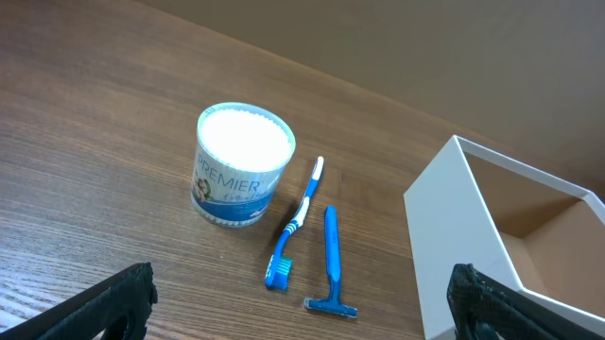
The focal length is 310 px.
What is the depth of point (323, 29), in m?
0.54
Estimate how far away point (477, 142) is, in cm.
61.2
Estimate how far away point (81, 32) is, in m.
0.41
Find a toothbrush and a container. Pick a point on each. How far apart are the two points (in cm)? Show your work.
Toothbrush: at (280, 263), depth ≈ 25.4 cm
Container: at (232, 190), depth ≈ 23.9 cm
Difference in the image plane ≈ 7.2 cm
Depth difference = 25.4 - 23.9 = 1.5 cm
Total distance = sqrt(difference in the image plane^2 + depth difference^2) = sqrt(7.2^2 + 1.5^2) = 7.4 cm
